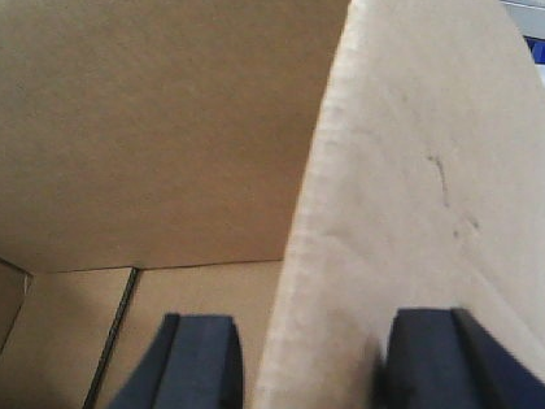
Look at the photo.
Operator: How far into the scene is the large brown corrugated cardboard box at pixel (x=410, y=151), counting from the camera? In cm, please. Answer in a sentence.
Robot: In camera coordinates, the large brown corrugated cardboard box at pixel (x=410, y=151) has a depth of 12.9 centimetres.
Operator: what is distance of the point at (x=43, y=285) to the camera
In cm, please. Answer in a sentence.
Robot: Seen from the camera, the point at (x=43, y=285) lies at a depth of 47.6 centimetres.
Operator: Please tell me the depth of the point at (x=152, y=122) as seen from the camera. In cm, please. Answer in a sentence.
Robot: Measured from the camera, the point at (x=152, y=122) is 28.6 centimetres away.
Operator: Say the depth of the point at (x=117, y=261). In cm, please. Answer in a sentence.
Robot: From where the picture was taken, the point at (x=117, y=261) is about 43.2 centimetres away.
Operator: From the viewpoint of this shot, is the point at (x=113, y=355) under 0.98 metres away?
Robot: Yes
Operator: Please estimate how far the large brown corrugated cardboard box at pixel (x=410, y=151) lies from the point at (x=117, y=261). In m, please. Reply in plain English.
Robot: Straight-line distance, the large brown corrugated cardboard box at pixel (x=410, y=151) to the point at (x=117, y=261): 0.333 metres.
